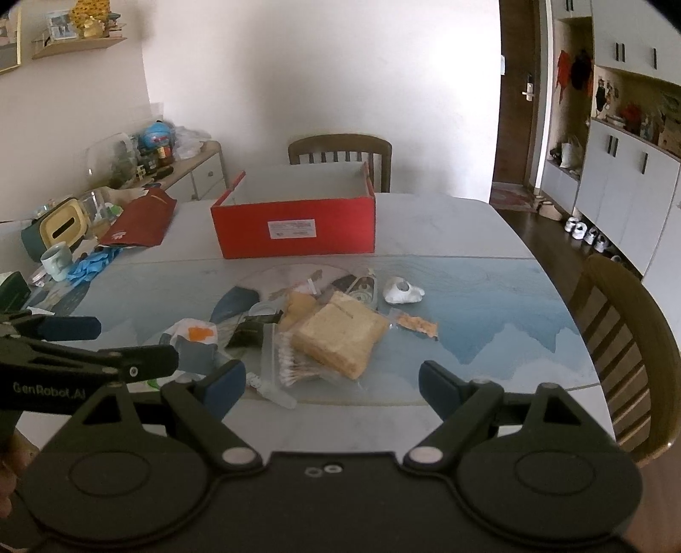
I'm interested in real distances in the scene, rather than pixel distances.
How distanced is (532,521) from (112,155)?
1.36 meters

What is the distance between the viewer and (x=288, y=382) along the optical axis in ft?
1.05

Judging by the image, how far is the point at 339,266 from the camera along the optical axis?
1.732 ft

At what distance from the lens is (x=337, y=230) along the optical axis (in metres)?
0.52

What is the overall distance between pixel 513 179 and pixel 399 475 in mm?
3494

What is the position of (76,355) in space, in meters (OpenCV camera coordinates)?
(-0.111, 0.028, 0.102)

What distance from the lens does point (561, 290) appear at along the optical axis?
1565 mm

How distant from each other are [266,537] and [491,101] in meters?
1.53

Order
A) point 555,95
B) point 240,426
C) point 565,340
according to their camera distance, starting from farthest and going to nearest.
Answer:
point 555,95
point 565,340
point 240,426

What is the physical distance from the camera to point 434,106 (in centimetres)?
114.2

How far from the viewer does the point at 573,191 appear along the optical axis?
201.0 centimetres

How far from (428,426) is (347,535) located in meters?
0.29

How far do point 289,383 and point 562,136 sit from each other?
329.0 centimetres

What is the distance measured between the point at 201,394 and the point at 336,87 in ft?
4.50

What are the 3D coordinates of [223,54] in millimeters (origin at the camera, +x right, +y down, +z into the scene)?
(-481, -1035, 1041)

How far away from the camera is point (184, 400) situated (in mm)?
78

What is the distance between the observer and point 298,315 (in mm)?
378

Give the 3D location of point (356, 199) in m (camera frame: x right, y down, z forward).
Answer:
(0.037, -0.143, 0.483)

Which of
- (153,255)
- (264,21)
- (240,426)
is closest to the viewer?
(240,426)

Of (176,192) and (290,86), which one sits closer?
(176,192)

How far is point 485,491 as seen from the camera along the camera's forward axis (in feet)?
0.14

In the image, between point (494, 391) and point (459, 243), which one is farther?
point (459, 243)

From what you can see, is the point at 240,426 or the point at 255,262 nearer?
the point at 240,426
